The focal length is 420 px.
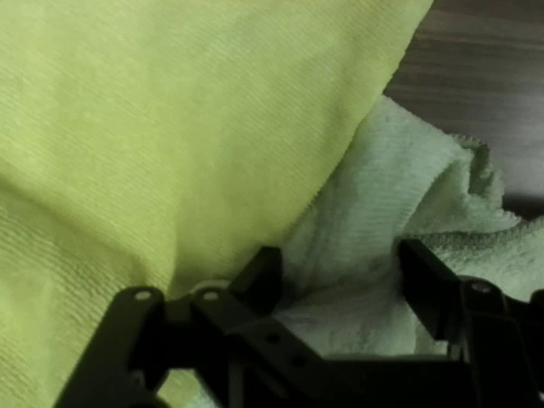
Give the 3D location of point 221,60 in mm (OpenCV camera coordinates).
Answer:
(-17, -49, 141)

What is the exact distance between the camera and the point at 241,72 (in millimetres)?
141

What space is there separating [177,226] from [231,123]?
0.04 metres

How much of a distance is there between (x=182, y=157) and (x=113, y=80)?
0.04 m

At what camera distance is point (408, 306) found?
0.513ft

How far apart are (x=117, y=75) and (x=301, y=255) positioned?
0.296 ft

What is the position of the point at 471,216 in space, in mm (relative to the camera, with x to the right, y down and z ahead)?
(76, 5, 161)

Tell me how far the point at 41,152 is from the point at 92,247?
3.7 centimetres

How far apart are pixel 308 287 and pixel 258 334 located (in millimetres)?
58

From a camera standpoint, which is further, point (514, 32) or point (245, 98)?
point (514, 32)

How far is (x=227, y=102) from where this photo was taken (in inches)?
5.61

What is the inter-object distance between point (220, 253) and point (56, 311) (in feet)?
0.19

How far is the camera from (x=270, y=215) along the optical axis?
14.7 cm

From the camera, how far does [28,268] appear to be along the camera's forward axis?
135 millimetres

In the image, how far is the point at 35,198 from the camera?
5.70 inches

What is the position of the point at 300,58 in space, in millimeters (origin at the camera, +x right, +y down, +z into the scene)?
(10, -50, 142)

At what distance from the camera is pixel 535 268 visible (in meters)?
0.17

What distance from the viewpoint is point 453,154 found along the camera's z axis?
154 mm

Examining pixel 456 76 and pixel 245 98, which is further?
pixel 456 76

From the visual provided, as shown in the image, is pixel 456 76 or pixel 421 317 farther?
pixel 456 76

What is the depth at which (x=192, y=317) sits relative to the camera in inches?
4.33
